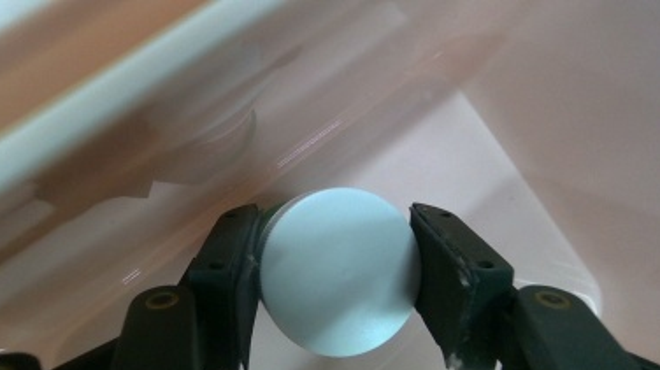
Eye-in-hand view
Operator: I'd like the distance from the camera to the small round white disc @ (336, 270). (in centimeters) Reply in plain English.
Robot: Looking through the camera, the small round white disc @ (336, 270) is about 7.6 cm away.
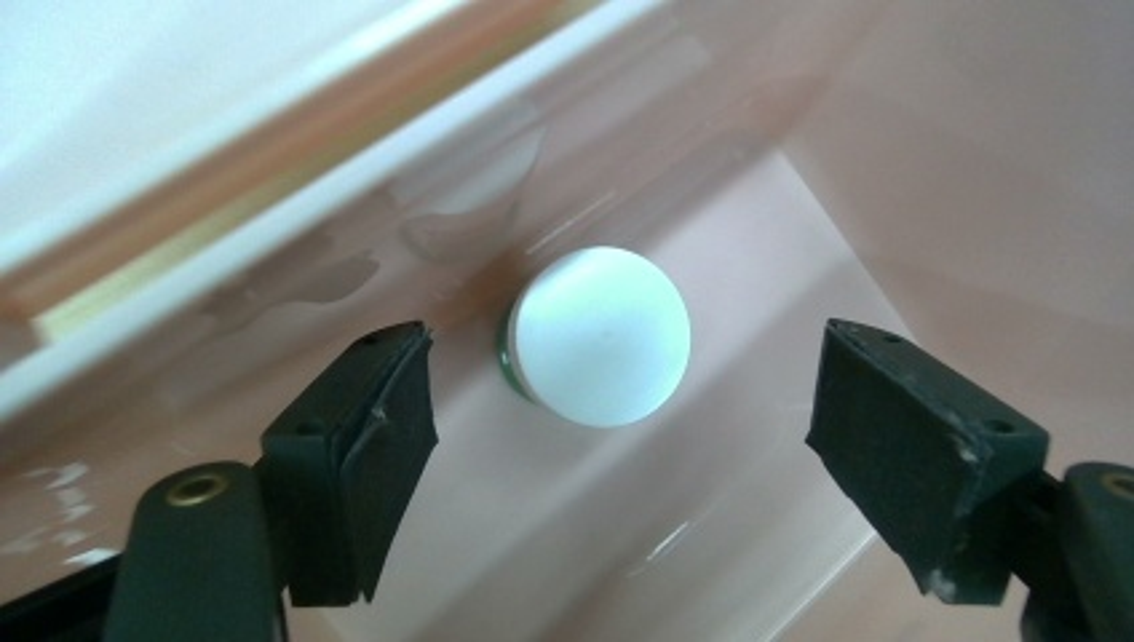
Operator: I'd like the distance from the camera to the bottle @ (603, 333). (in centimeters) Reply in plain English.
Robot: Looking through the camera, the bottle @ (603, 333) is about 12.6 cm away.
